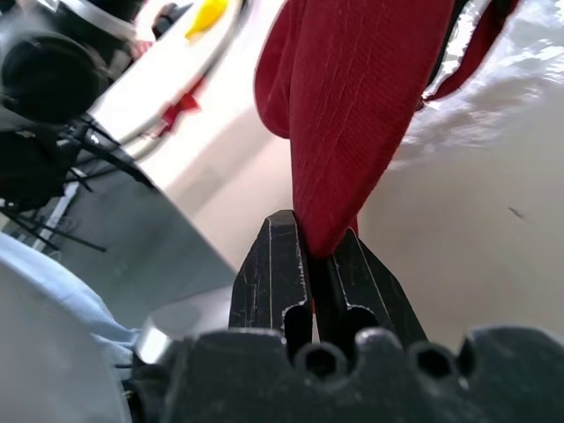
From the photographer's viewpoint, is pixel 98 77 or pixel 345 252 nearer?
pixel 345 252

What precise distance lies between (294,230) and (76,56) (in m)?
0.237

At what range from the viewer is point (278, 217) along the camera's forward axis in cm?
8.4

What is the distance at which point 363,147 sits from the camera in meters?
0.065

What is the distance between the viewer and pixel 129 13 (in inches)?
9.92

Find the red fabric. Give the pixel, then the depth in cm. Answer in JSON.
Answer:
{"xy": [352, 106], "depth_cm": 6.7}

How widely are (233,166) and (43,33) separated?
164 millimetres

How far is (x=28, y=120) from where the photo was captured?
24.6 centimetres

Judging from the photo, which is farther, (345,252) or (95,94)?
(95,94)

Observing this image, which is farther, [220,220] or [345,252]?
[220,220]

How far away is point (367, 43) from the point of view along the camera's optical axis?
0.064 metres

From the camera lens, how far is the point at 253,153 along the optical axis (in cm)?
31.3

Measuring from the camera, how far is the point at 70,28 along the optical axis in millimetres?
234

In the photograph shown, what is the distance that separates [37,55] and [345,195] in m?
0.245

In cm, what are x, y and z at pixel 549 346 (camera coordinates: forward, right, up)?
(5.5, 4.4, -2.2)

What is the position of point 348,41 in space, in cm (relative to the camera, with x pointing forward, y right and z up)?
(6.9, 1.4, 3.4)

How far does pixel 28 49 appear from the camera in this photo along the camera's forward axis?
217mm

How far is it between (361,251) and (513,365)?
3.1 cm
